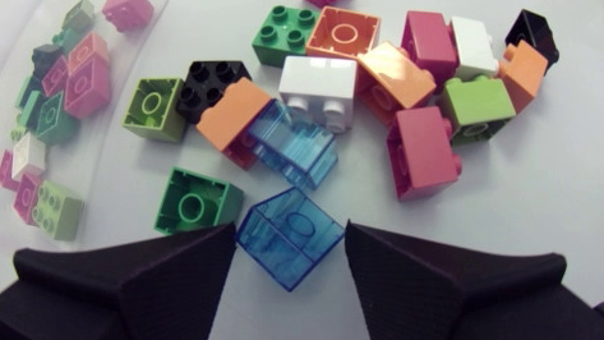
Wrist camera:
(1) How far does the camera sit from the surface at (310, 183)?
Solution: Looks like 12.8 centimetres.
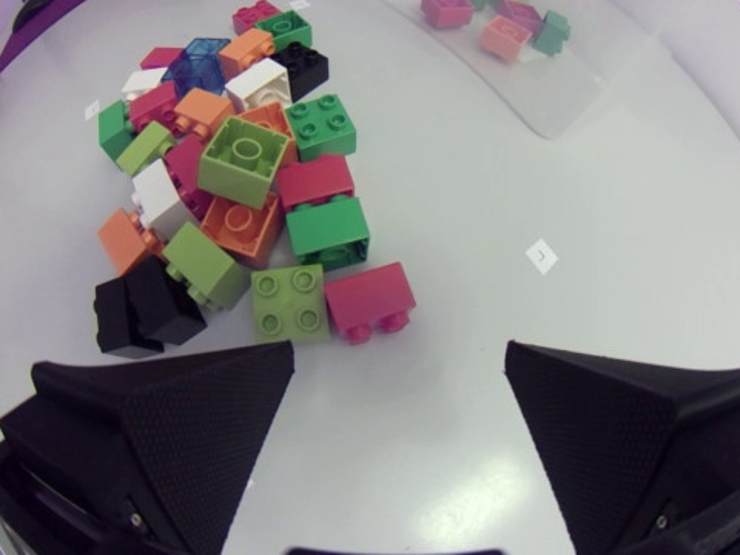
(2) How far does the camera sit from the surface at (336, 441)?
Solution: Looks like 14.6 centimetres.
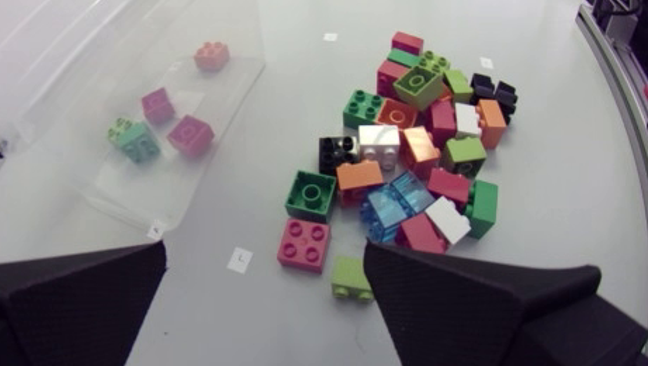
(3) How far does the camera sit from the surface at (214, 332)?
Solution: Looks like 20.6 centimetres.
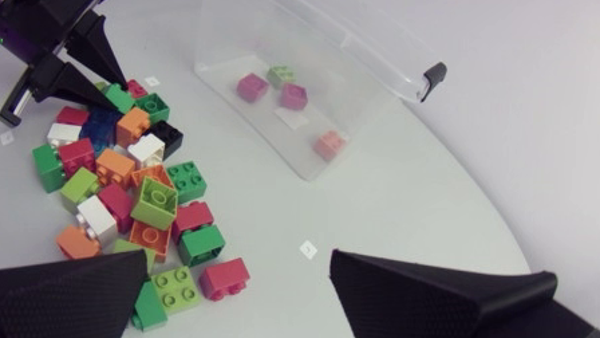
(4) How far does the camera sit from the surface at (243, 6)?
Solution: Looks like 28.5 centimetres.
